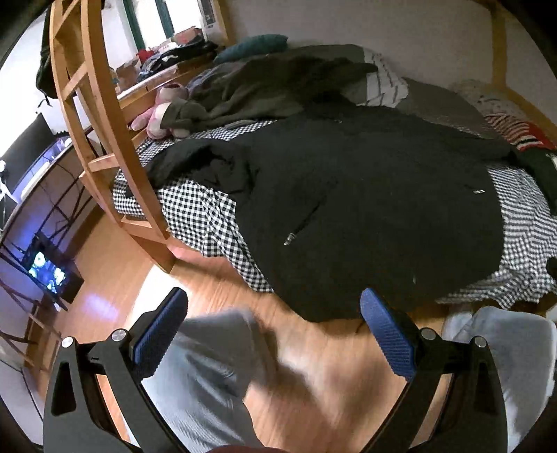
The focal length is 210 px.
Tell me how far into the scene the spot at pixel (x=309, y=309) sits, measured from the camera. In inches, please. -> 15.7 in
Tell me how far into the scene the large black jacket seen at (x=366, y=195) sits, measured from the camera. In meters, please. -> 0.343 m
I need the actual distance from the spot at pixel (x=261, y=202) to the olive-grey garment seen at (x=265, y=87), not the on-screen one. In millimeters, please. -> 509 mm
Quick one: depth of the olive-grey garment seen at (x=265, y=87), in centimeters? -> 63.2 cm
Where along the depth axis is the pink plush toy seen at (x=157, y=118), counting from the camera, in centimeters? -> 63.8 cm
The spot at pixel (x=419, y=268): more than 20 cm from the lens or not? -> Yep
